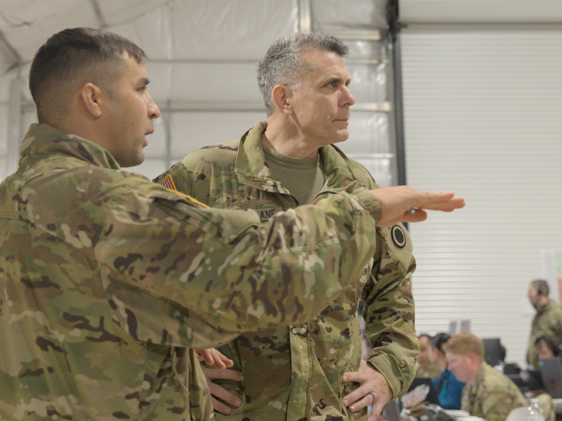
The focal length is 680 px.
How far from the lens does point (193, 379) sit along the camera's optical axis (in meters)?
1.41

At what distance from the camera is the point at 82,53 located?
149 centimetres

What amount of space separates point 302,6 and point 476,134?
9.87 feet

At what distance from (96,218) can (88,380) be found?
0.30 m

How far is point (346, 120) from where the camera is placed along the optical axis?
89.8 inches

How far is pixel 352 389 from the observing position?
211cm

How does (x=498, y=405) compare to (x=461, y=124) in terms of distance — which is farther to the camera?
(x=461, y=124)

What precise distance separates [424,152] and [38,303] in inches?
338

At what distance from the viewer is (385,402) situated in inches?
84.5

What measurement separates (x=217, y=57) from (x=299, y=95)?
681 cm

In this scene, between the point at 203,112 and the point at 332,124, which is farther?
the point at 203,112

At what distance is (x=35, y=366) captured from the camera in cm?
125

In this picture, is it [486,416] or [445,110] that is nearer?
[486,416]

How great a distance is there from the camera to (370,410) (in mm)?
2179

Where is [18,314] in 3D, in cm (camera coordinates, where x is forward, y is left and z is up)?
(126, 49, -19)

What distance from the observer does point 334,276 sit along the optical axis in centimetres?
128

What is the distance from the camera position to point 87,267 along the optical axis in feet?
4.12

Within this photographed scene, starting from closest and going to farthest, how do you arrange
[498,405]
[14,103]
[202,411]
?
[202,411]
[498,405]
[14,103]

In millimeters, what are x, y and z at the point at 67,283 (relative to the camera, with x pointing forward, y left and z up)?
(1258, 396, -135)

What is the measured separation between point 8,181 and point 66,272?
0.24 m

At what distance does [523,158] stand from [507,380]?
5.05 metres

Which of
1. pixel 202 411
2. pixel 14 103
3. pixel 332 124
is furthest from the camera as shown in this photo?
pixel 14 103

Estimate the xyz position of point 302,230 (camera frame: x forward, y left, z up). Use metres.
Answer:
(1.28, -0.04, -0.04)
